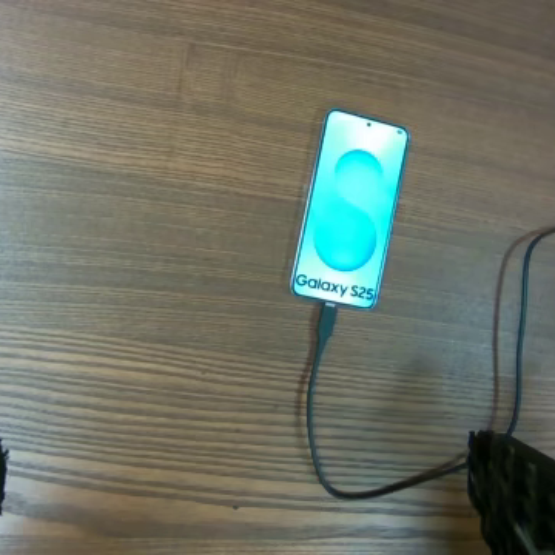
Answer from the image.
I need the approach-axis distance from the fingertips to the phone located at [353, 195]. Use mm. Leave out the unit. 307
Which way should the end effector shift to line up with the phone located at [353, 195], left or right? right
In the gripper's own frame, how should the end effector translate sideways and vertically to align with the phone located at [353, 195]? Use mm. right: 83 / down: 40
